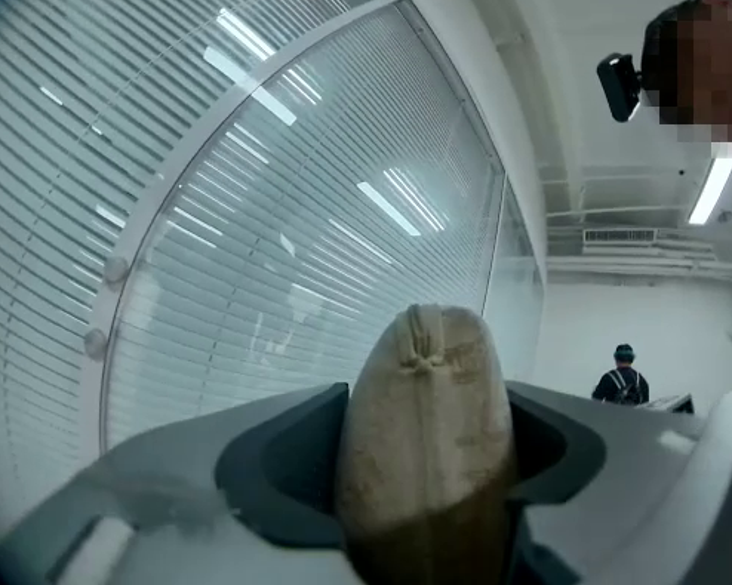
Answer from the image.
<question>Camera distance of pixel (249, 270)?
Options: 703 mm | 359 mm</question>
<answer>359 mm</answer>
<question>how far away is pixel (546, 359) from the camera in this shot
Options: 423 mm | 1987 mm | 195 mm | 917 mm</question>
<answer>1987 mm</answer>
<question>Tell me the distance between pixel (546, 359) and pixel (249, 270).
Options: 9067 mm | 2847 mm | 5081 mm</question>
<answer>2847 mm</answer>
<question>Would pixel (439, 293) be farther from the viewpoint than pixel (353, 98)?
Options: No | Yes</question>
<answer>Yes</answer>
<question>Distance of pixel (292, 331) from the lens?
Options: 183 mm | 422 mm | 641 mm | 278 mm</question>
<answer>422 mm</answer>
